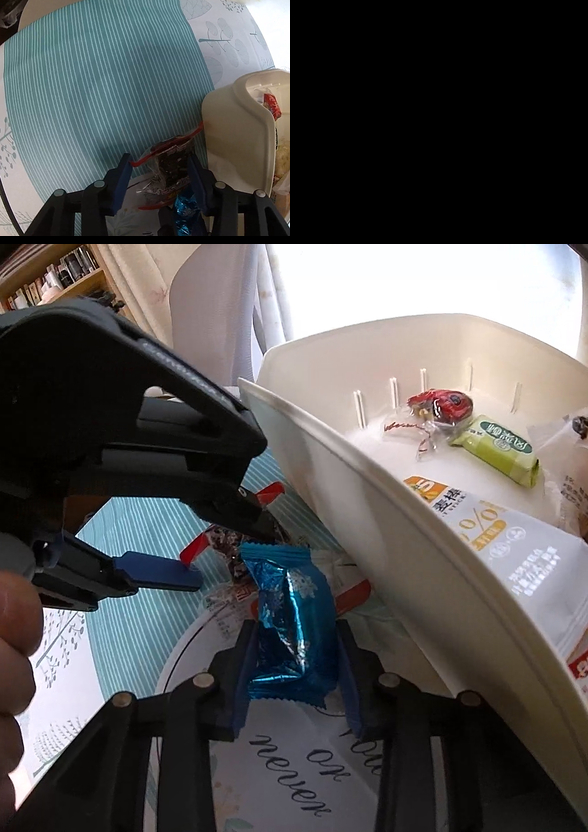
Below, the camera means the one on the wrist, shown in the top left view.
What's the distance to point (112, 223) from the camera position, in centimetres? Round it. About 12 centimetres.
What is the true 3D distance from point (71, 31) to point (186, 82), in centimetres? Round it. About 14 centimetres, straight-line.
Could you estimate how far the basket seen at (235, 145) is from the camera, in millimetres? 95 millimetres or so.
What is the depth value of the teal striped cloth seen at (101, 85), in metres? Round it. It's about 0.12 metres away.
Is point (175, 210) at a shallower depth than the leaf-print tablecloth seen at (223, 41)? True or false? true
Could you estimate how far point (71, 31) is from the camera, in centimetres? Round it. It's roughly 11 centimetres from the lens.
